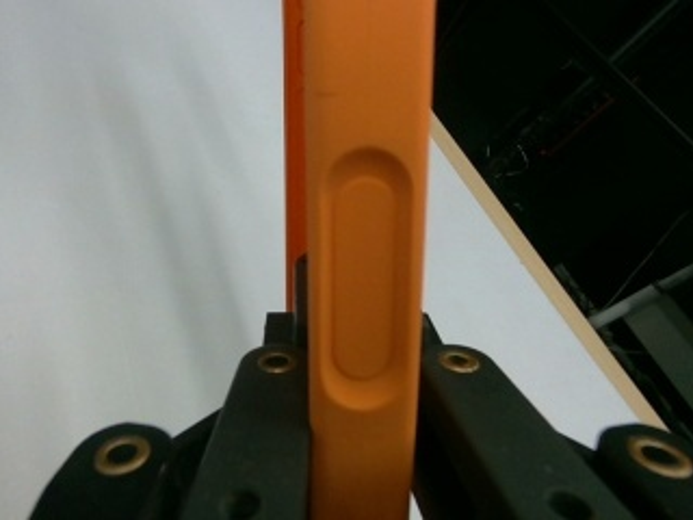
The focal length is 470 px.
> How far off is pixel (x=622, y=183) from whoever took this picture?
63.1 in
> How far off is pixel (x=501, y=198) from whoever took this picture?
81.9 in
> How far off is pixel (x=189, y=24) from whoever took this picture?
15.2 in
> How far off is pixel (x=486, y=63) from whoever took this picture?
59.2 in
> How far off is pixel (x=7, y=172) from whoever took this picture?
8.2 in
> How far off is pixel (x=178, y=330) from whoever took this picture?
8.4 in
